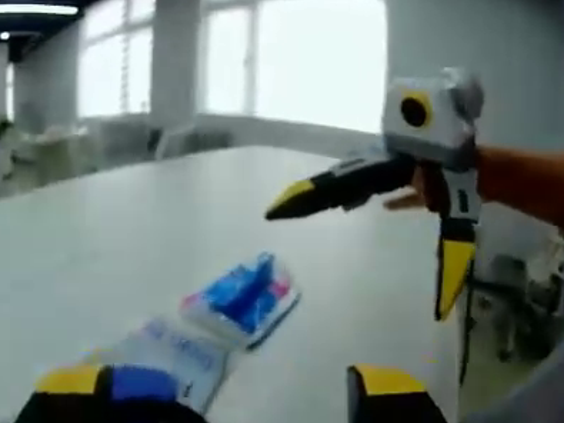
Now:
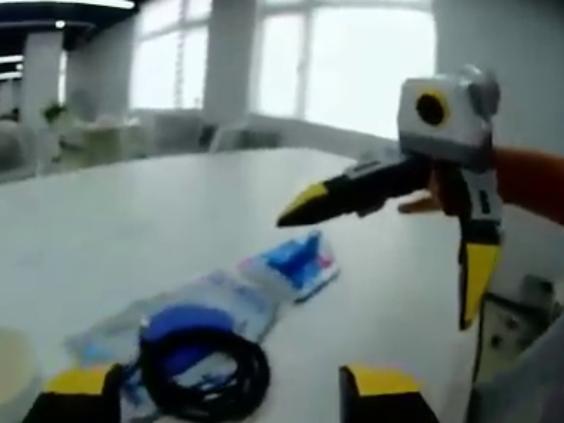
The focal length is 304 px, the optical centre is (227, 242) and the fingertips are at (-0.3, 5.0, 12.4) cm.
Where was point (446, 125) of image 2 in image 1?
[428, 126]
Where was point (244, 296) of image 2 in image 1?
[188, 351]
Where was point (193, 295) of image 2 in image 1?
[134, 350]
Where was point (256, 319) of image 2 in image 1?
[202, 379]
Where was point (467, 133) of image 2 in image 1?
[450, 135]
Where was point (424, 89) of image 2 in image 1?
[408, 92]
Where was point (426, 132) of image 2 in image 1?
[410, 133]
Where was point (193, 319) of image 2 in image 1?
[131, 386]
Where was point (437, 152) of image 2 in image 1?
[421, 152]
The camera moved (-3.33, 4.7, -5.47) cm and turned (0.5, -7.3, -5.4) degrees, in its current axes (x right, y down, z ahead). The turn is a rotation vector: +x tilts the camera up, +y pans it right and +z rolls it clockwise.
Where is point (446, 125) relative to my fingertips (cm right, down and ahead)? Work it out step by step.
Same point in image 1: (428, 126)
Lens distortion: too large to triangulate
Depth ~ 16.4 cm
Right of the camera ~ 15.7 cm
Down from the camera ~ -8.4 cm
From the fingertips = (right, down, depth) - fingertips = (15.7, -8.4, 16.4) - (-0.3, 5.0, 12.4) = (16.0, -13.4, 4.0) cm
Would closing now pinch that exact spot? no
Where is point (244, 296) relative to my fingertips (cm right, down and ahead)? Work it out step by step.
Same point in image 1: (188, 351)
Lens distortion: too large to triangulate
Depth ~ 35.0 cm
Right of the camera = (x - centre x) * depth / focal length = (244 - 227) * 35.0 / 304 = 2.0 cm
Down from the camera = (y - centre y) * depth / focal length = (296 - 242) * 35.0 / 304 = 6.2 cm
From the fingertips = (right, down, depth) - fingertips = (2.0, 6.2, 35.0) - (-0.3, 5.0, 12.4) = (2.3, 1.2, 22.6) cm
Would closing now pinch that exact spot? no
